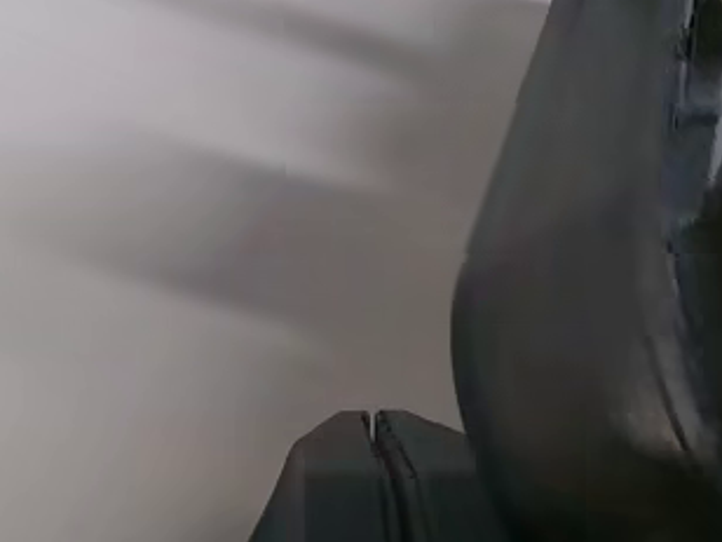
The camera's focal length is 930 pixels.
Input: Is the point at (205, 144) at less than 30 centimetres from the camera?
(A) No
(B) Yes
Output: B
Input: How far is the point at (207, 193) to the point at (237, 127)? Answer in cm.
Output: 1.9 centimetres
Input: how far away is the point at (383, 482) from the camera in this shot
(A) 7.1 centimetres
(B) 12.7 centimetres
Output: A
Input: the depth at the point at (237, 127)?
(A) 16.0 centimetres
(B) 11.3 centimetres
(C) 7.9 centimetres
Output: A
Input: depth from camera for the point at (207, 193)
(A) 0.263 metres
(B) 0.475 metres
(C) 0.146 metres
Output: C
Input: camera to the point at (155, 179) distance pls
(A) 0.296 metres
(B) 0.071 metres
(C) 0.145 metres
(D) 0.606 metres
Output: C
